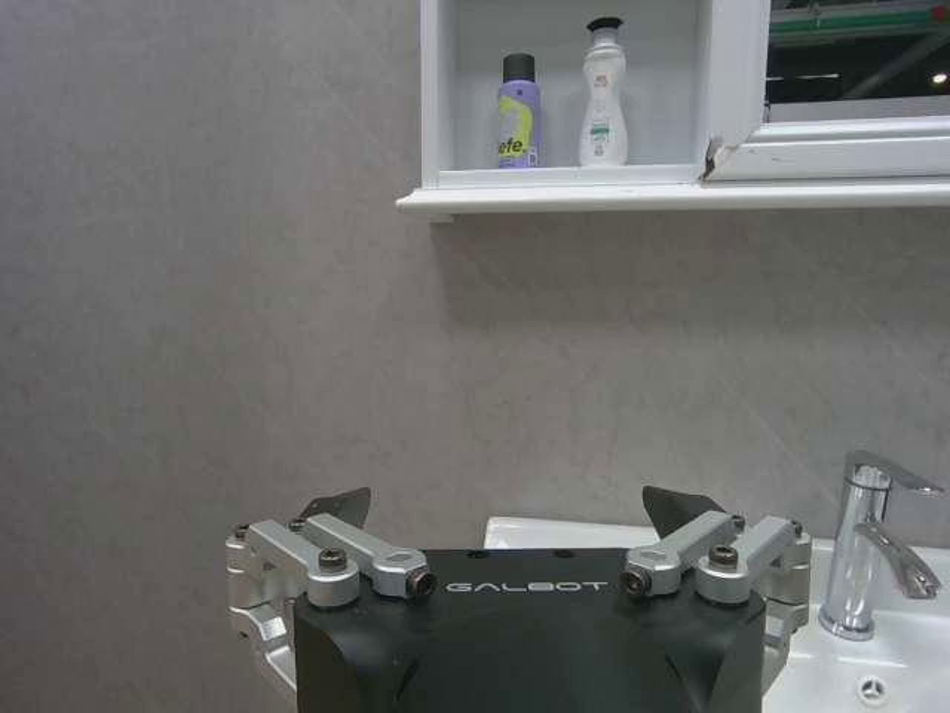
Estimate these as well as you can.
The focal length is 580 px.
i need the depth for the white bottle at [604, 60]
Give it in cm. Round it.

56 centimeters.

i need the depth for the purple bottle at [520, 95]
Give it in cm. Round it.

60 centimeters.

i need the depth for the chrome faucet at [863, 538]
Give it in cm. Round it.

57 centimeters.

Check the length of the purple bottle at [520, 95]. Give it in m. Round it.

0.12 meters.

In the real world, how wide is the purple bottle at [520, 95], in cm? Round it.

4 centimeters.

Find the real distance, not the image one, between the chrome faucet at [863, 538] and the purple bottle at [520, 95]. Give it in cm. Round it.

56 centimeters.

